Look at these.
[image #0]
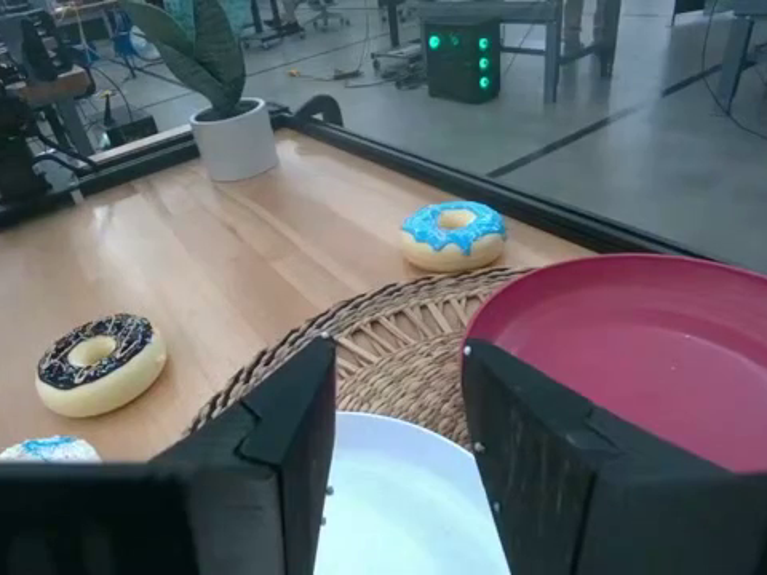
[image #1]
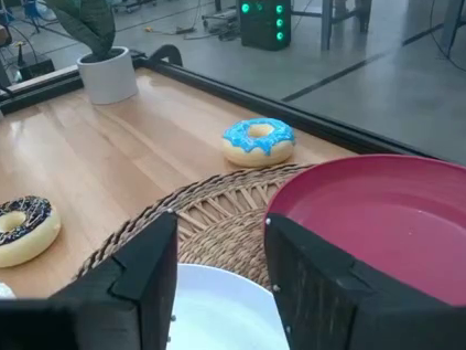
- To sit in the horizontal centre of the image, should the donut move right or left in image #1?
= right
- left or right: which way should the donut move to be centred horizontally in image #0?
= right
